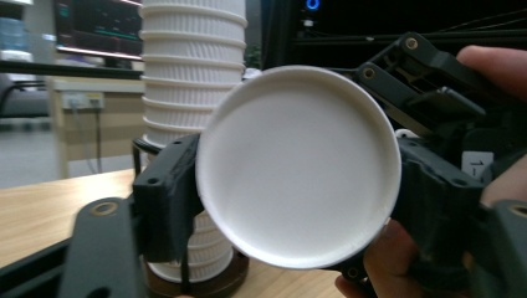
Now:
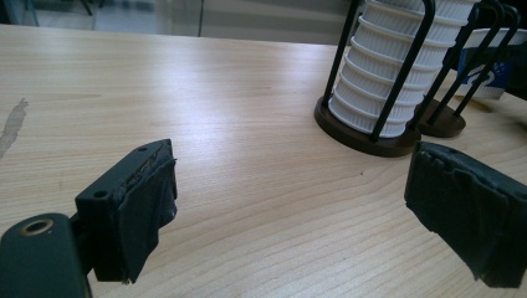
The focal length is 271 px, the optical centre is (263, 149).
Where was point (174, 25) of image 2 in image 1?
[69, 147]
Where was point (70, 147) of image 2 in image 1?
out of view
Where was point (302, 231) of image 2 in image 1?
out of view
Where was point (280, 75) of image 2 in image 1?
hidden
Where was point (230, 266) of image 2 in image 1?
out of view
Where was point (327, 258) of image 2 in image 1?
out of view
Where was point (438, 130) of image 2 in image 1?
hidden
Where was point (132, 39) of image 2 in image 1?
out of view
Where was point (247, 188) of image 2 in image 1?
out of view
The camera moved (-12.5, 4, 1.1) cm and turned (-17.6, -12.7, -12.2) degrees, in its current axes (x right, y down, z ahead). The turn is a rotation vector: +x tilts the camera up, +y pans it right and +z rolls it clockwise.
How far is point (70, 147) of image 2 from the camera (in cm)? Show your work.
In image 1: out of view, so can't triangulate
Depth by eye ≈ 18.0 cm
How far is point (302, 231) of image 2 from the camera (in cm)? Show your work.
In image 1: out of view, so can't triangulate
Depth by eye ≈ 15.9 cm
